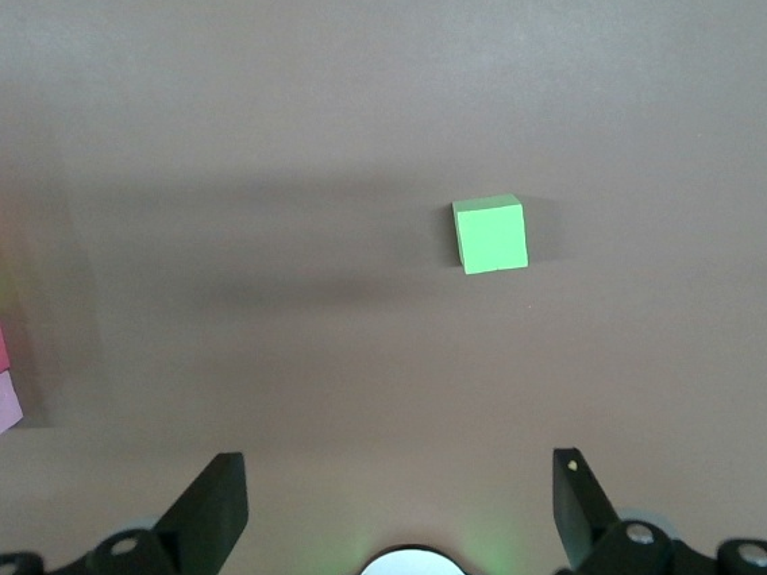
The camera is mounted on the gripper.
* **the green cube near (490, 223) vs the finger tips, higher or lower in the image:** higher
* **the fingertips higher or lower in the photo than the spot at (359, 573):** higher
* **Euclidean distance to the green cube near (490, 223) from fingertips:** 33.2 cm
